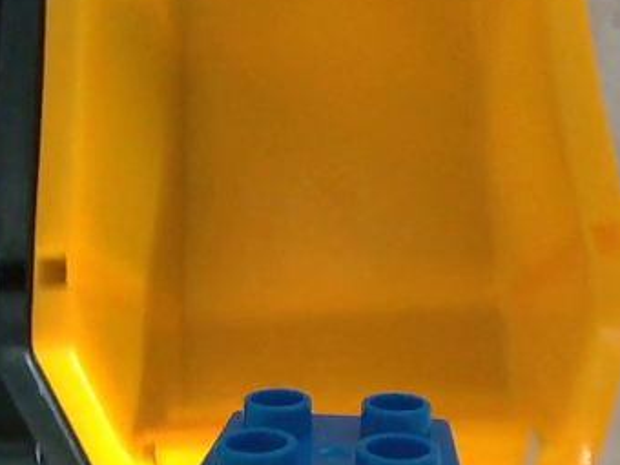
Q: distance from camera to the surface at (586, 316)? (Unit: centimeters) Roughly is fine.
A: 14cm, roughly.
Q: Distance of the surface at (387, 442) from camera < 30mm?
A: No
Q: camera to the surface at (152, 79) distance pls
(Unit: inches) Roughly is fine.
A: Close to 8in.
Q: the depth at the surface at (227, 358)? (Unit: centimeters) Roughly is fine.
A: I'd estimate 22cm.
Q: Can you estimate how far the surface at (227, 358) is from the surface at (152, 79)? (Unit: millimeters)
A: Just about 85mm.
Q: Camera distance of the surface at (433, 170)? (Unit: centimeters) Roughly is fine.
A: About 23cm from the camera.
